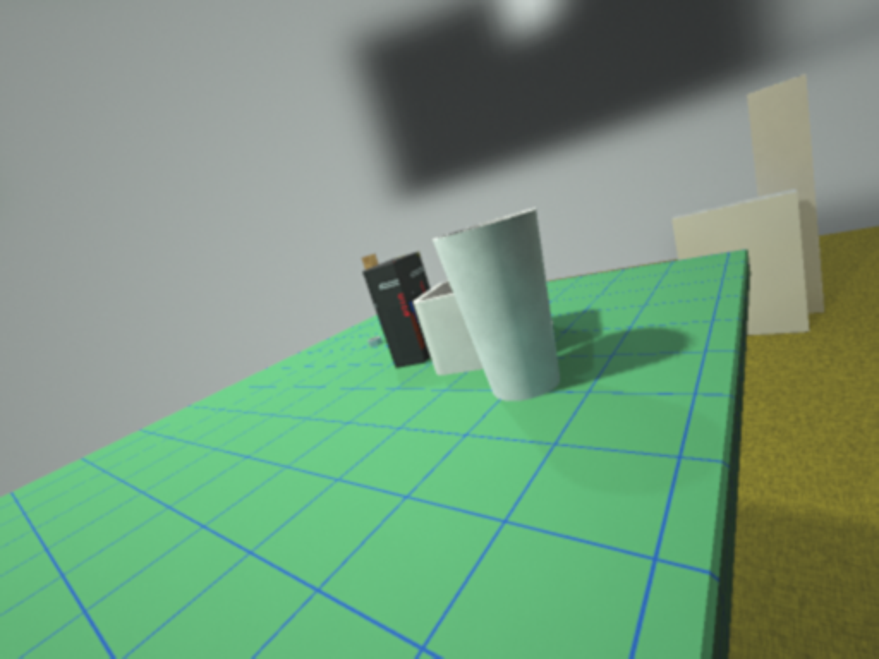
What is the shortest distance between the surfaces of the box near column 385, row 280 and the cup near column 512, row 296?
0.10 metres.
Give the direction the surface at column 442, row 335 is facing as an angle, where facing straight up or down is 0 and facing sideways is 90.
90 degrees.
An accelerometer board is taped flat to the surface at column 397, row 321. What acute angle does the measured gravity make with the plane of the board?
0 degrees.
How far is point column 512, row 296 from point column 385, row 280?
0.17 metres.
